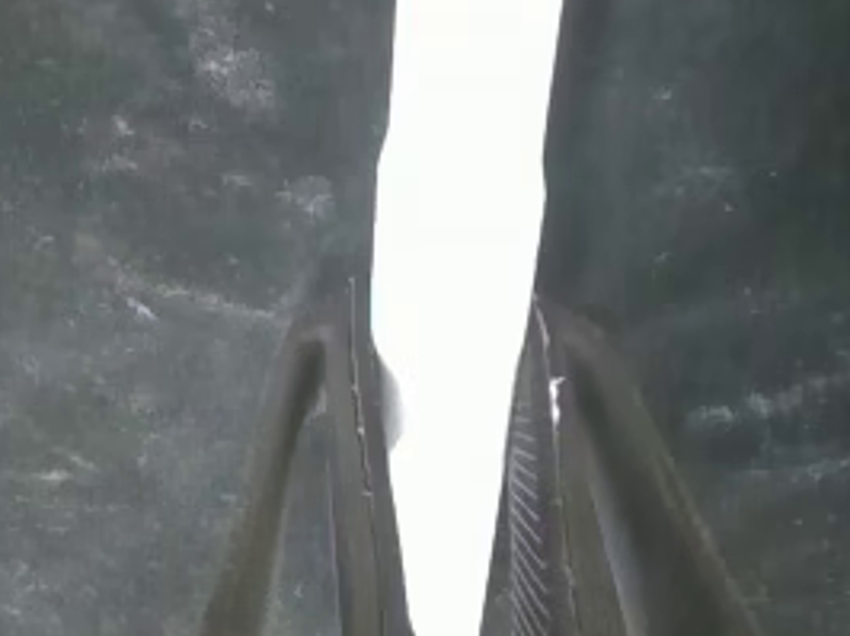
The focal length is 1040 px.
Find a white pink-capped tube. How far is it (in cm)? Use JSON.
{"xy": [471, 209], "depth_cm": 10.3}
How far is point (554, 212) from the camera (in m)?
0.11
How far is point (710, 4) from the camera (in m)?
0.10
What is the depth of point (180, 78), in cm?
9.9
